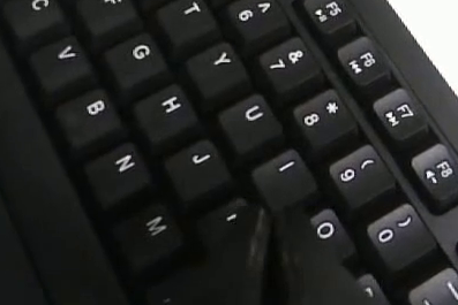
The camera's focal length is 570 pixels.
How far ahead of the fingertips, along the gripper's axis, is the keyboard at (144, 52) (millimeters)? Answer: The keyboard at (144, 52): 61 millimeters.
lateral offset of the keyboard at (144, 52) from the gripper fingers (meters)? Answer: About 0.035 meters to the left.
